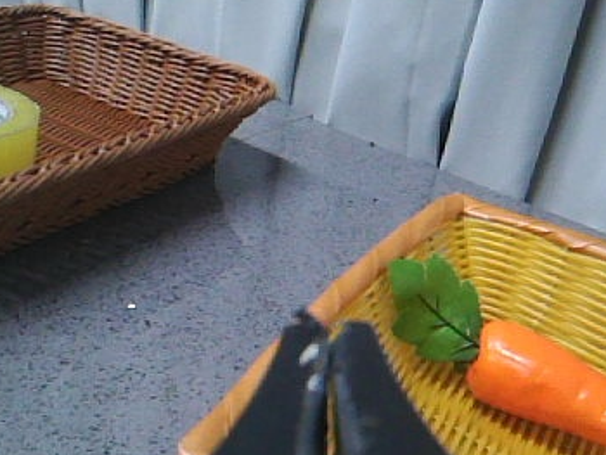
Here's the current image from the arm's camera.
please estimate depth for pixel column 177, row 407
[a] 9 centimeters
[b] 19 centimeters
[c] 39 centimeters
c
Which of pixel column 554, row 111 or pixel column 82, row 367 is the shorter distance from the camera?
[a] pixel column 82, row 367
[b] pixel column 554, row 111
a
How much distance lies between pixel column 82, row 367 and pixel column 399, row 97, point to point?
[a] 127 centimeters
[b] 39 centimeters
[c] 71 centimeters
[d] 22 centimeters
b
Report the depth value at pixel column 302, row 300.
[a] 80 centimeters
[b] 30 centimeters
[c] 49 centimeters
c
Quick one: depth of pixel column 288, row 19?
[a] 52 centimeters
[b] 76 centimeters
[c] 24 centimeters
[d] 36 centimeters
b
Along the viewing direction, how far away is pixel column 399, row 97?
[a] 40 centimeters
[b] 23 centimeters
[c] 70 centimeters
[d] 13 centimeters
c
